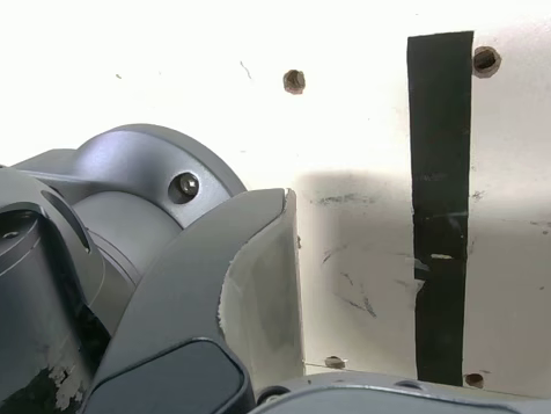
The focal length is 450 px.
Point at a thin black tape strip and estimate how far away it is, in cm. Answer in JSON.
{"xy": [439, 59], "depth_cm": 14.8}
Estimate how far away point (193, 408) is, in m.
0.064
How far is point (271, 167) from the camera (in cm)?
18.8
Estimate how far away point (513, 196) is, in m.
0.161
